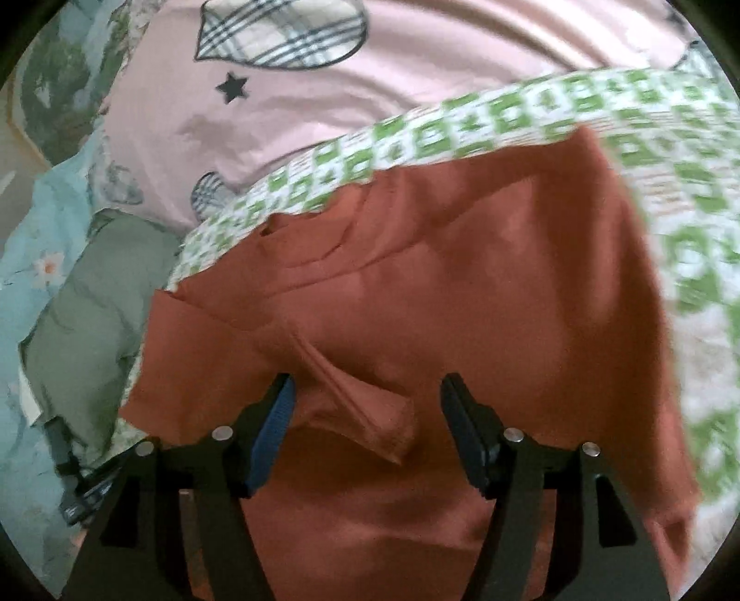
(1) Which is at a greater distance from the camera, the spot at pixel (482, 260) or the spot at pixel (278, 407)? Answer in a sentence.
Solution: Ranking the spot at pixel (482, 260) and the spot at pixel (278, 407) by depth, the farther comes out as the spot at pixel (482, 260).
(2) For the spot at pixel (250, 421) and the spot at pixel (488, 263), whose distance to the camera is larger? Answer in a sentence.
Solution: Between the spot at pixel (250, 421) and the spot at pixel (488, 263), the one lying at greater depth is the spot at pixel (488, 263).
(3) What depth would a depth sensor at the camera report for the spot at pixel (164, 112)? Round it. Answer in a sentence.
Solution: Measured from the camera, the spot at pixel (164, 112) is 10 inches away.
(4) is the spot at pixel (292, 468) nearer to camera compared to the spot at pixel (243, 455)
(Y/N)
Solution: N
